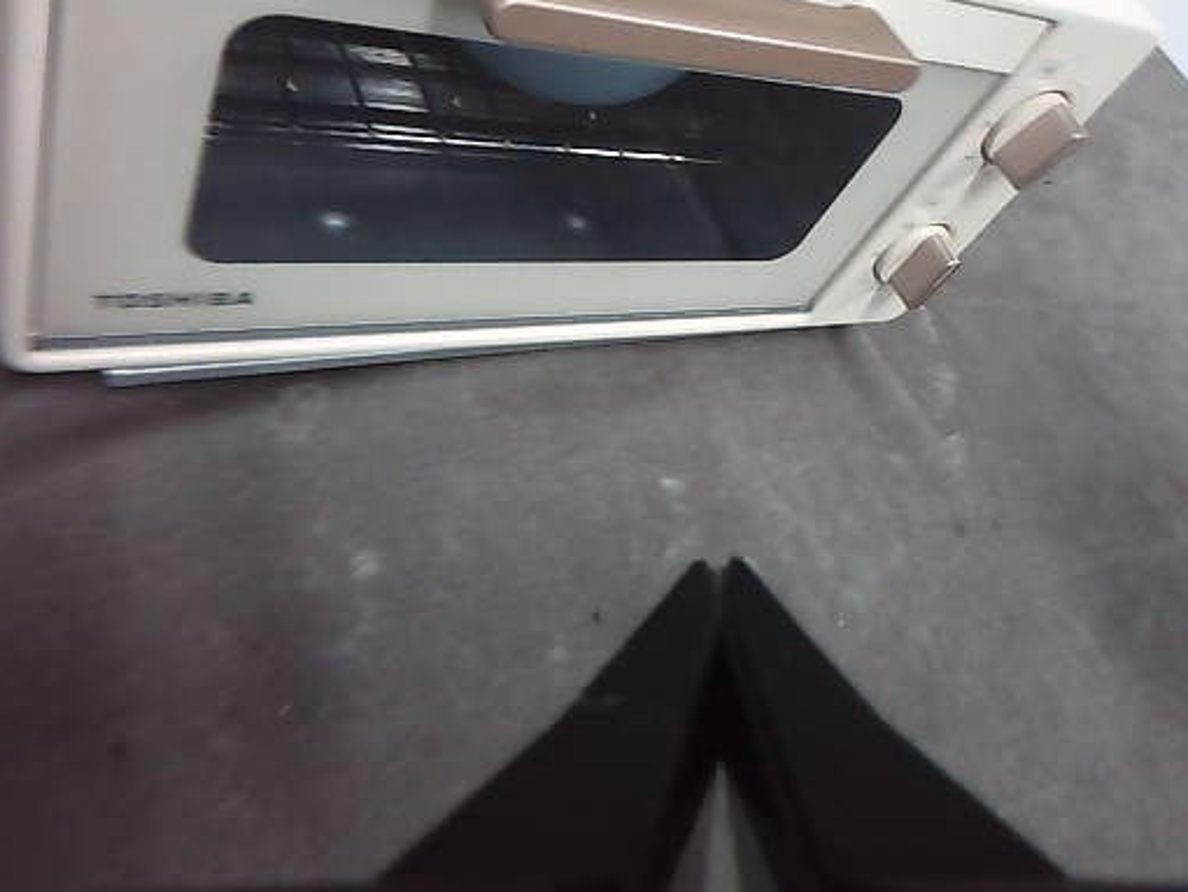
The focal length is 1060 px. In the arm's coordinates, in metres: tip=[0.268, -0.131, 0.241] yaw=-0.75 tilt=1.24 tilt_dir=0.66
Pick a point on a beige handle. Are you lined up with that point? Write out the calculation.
Beige handle: pixel (679, 15)
Going straight down, the gripper lands: below the image
Error right in the image ~ -0.007 m
Error up in the image ~ 0.173 m
Image right, in the arm's axes = (cos(yaw), sin(yaw)) = (cos(-0.75), sin(-0.75)) = (0.732, -0.682)
Image up, in the arm's axes = (-sin(yaw), cos(yaw)) = (0.682, 0.732)
Move = error right * image right + error up * image up = -0.007 * (0.732, -0.682) + 0.173 * (0.682, 0.732) = (0.113, 0.131) m
Goal = tip + move = (0.268, -0.131) + (0.113, 0.131) = (0.381, 0.000) m
Distance to move = sqrt(0.113**2 + 0.131**2) = 0.173 m
Lined up (within 0.02 m)? 0.173 >= 0.02, so no
